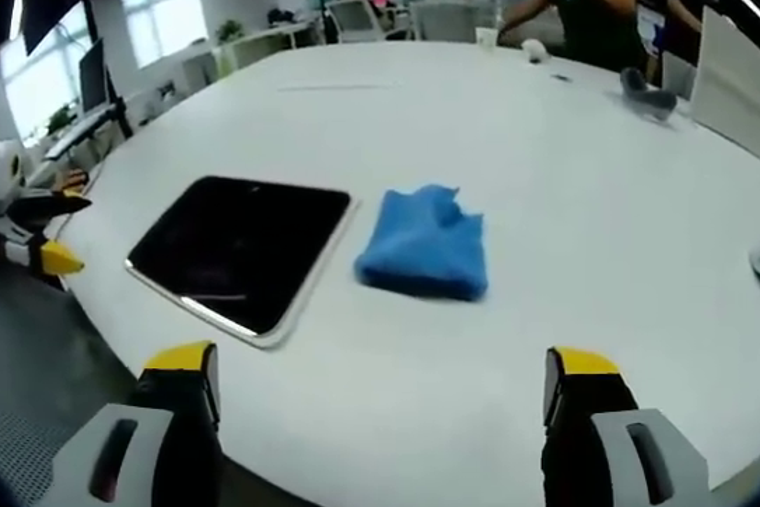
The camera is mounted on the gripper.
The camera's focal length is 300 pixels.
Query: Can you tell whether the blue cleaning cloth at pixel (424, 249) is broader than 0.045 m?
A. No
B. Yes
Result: B.
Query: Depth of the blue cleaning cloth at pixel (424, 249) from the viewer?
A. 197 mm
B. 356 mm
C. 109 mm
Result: A.
